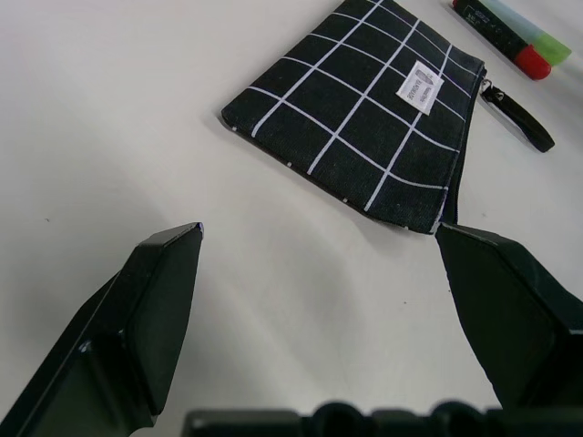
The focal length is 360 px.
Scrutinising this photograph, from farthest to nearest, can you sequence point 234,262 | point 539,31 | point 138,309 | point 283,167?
point 539,31
point 283,167
point 234,262
point 138,309

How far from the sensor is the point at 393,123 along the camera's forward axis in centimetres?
21.3

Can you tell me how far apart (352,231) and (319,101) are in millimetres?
80

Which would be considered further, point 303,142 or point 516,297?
point 303,142

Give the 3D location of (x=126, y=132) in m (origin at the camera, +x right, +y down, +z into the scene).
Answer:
(-0.079, -0.042, 0.169)

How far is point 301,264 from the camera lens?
0.164 m

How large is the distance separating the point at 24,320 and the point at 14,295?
0.010 m

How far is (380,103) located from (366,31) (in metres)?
0.075

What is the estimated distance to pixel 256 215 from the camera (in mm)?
170

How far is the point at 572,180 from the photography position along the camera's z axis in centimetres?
28.9

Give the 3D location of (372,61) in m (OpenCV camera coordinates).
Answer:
(0.055, -0.108, 0.239)

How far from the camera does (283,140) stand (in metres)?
0.185

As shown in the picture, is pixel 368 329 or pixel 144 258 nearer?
pixel 144 258

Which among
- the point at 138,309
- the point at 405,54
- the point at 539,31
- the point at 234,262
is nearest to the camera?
the point at 138,309

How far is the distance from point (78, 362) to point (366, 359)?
0.401 ft

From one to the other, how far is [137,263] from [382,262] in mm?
137

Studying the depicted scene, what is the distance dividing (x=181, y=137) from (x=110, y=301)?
131mm

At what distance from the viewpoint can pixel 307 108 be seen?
0.657ft

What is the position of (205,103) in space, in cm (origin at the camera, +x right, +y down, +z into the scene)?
(-4.7, -6.5, 19.6)

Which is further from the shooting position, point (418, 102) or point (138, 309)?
point (418, 102)

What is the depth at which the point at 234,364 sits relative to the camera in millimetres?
132

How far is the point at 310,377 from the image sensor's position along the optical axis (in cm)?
14.0

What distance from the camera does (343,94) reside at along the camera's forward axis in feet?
0.698
